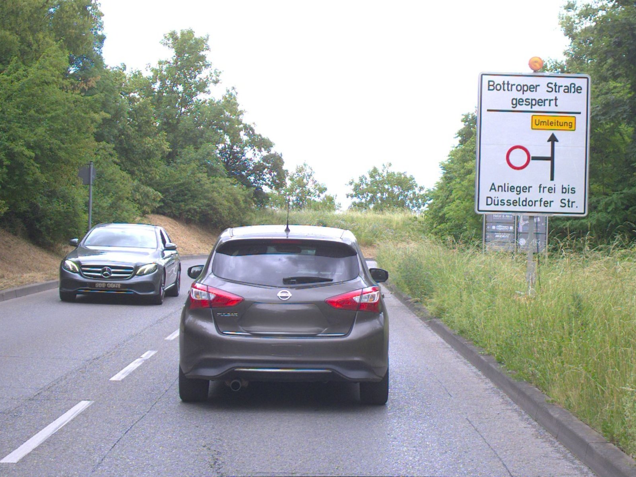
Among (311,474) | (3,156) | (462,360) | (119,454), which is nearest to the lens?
(311,474)

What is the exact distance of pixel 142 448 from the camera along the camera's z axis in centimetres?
930

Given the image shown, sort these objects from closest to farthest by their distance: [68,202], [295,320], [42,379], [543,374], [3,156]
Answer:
[295,320], [543,374], [42,379], [3,156], [68,202]

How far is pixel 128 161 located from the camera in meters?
56.9

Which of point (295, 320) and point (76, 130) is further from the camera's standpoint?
point (76, 130)

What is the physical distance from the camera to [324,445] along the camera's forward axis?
974cm

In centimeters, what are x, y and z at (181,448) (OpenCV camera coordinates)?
(-94, 144, 939)

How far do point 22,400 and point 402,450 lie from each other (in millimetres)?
3859

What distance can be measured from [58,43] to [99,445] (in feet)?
84.3

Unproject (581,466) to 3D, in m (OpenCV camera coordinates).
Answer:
(1.74, 1.49, 8.96)

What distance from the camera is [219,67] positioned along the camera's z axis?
3127 inches

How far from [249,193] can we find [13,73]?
120ft

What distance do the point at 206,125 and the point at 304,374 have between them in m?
63.0

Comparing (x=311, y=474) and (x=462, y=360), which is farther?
(x=462, y=360)

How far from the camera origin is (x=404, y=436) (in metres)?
10.1

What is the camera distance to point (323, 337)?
1074cm

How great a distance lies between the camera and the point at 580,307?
1131cm

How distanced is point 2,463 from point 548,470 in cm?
351

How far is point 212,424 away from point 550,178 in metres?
9.96

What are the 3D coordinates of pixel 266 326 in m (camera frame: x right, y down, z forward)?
(-0.41, 0.69, 10.79)

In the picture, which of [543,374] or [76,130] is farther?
[76,130]

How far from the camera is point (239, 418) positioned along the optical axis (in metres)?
10.8

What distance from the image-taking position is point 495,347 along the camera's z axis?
608 inches
